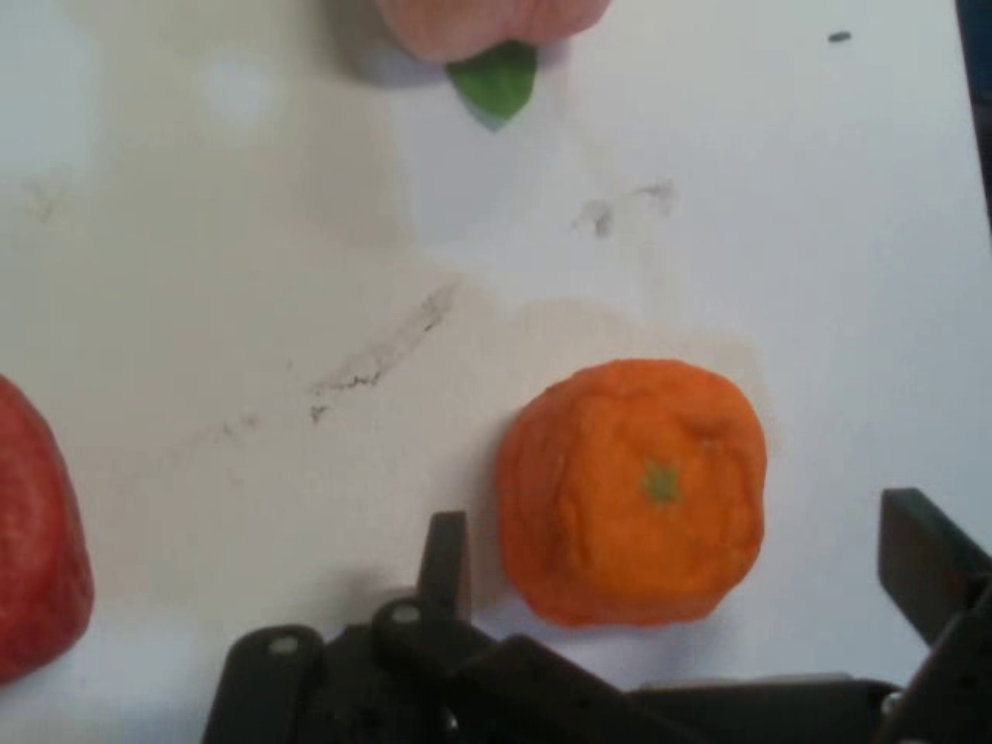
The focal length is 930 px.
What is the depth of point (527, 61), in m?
0.27
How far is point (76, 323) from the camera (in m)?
0.23
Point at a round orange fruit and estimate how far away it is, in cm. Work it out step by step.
Location: (631, 465)
Opposite edges: (629, 360), (634, 623)
Size in pixels = √((634 − 629)² + (623 − 360)²) = 263 px
True size ≈ 5.8 cm
Distance = focal length × true size / size in pixels = 930 × 5.8 / 263 = 20.5 cm
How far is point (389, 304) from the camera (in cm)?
24.4
